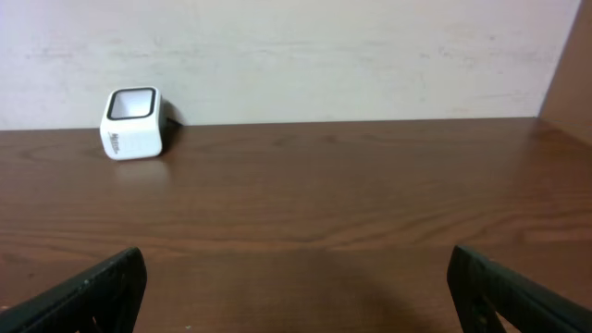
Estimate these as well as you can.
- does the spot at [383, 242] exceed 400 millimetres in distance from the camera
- No
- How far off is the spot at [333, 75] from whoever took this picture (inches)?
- 21.7 inches from the camera.
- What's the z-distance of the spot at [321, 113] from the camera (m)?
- I'd estimate 0.587 metres.
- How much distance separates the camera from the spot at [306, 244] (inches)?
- Estimated at 12.8 inches.
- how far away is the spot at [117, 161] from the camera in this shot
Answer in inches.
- The camera is 19.0 inches from the spot at [117, 161].
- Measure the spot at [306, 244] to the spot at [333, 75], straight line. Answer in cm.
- My estimate is 34.2 centimetres.
